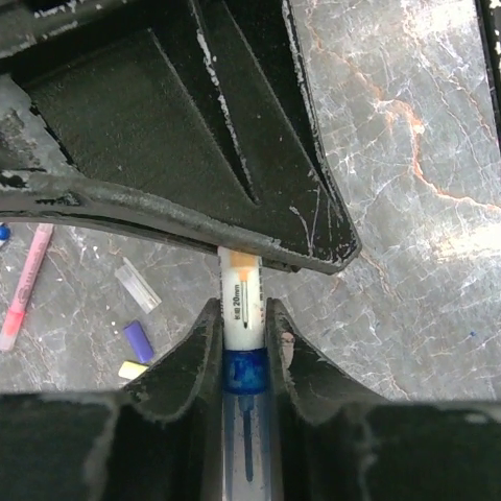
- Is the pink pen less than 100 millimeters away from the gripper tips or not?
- no
